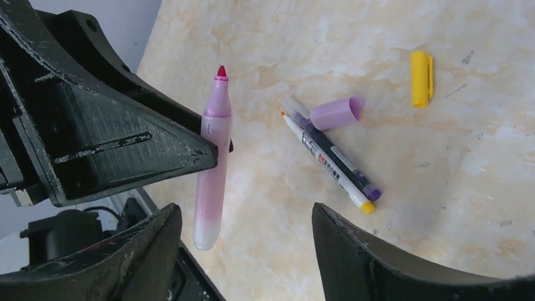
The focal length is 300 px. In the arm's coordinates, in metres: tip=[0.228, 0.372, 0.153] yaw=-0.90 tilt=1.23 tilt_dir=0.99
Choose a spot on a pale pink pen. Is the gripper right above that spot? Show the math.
Pale pink pen: at (216, 117)
Going straight down, the gripper lands at: (358, 222)
Gap right in the picture ≈ -0.004 m
Gap up in the picture ≈ 0.044 m
Picture right, in the arm's axes = (cos(yaw), sin(yaw)) = (cos(-0.90), sin(-0.90)) = (0.622, -0.783)
Picture up, in the arm's axes = (-sin(yaw), cos(yaw)) = (0.783, 0.622)
Move = gap right × picture right + gap up × picture up = -0.004 × (0.622, -0.783) + 0.044 × (0.783, 0.622) = (0.032, 0.030) m
Goal = tip + move = (0.228, 0.372) + (0.032, 0.030) = (0.260, 0.402) m
Length of the move = √(0.032² + 0.030²) = 0.044 m
Lined up (within 0.02 m)? 0.044 ≥ 0.02, so no
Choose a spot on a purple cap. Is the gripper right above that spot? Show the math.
Purple cap: at (334, 114)
Going straight down, the gripper lands at: (358, 222)
Gap right in the picture ≈ -0.004 m
Gap up in the picture ≈ 0.090 m
Picture right, in the arm's axes = (cos(yaw), sin(yaw)) = (cos(-0.90), sin(-0.90)) = (0.622, -0.783)
Picture up, in the arm's axes = (-sin(yaw), cos(yaw)) = (0.783, 0.622)
Move = gap right × picture right + gap up × picture up = -0.004 × (0.622, -0.783) + 0.090 × (0.783, 0.622) = (0.068, 0.059) m
Goal = tip + move = (0.228, 0.372) + (0.068, 0.059) = (0.296, 0.431) m
Length of the move = √(0.068² + 0.059²) = 0.090 m
Lined up (within 0.02 m)? 0.090 ≥ 0.02, so no
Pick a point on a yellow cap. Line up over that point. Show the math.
Yellow cap: at (421, 61)
Going straight down, the gripper lands at: (358, 222)
Gap right in the picture ≈ 0.066 m
Gap up in the picture ≈ 0.115 m
Picture right, in the arm's axes = (cos(yaw), sin(yaw)) = (cos(-0.90), sin(-0.90)) = (0.622, -0.783)
Picture up, in the arm's axes = (-sin(yaw), cos(yaw)) = (0.783, 0.622)
Move = gap right × picture right + gap up × picture up = 0.066 × (0.622, -0.783) + 0.115 × (0.783, 0.622) = (0.131, 0.020) m
Goal = tip + move = (0.228, 0.372) + (0.131, 0.020) = (0.359, 0.392) m
Length of the move = √(0.131² + 0.020²) = 0.133 m
Lined up before the move (within 0.02 m)? 0.133 ≥ 0.02, so no
